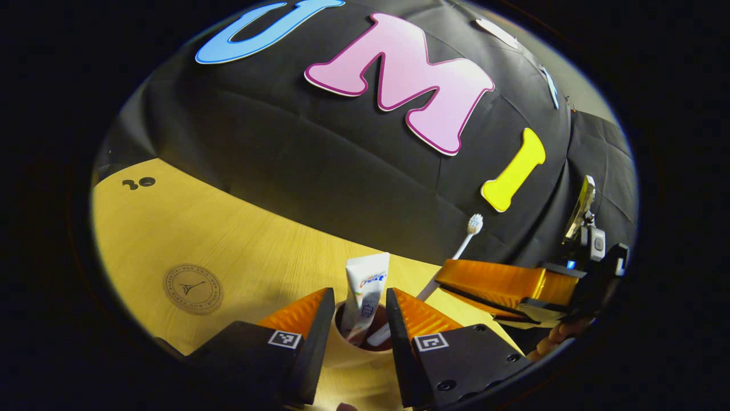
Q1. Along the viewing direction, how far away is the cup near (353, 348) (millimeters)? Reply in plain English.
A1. The z-distance from the camera to the cup near (353, 348) is 104 mm.

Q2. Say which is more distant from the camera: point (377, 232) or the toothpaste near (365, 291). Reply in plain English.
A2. Of point (377, 232) and the toothpaste near (365, 291), the more distant from the viewpoint is point (377, 232).

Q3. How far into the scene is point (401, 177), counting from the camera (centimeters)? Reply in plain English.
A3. From the lens, point (401, 177) is about 37.0 cm away.

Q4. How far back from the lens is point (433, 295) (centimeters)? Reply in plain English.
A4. Relative to the camera, point (433, 295) sits at a depth of 40.3 cm.

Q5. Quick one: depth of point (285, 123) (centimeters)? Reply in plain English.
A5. The camera is separated from point (285, 123) by 28.0 cm.

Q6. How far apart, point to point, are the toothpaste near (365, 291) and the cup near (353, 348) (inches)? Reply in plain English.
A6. distance from the toothpaste near (365, 291) to the cup near (353, 348) is roughly 2.3 in

